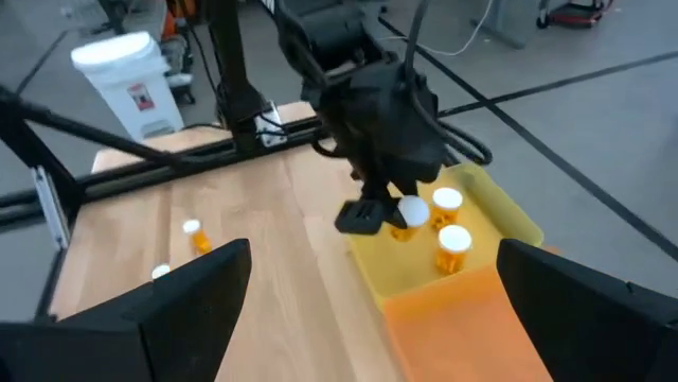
If the image gets a direction arrow showing which way the white cap @ 452,235 must move to reach the gripper, does it point left or right?

left

From the camera's view, if the gripper moved a little leftward, would the space between it and the white cap @ 452,235 get smaller or larger?

larger

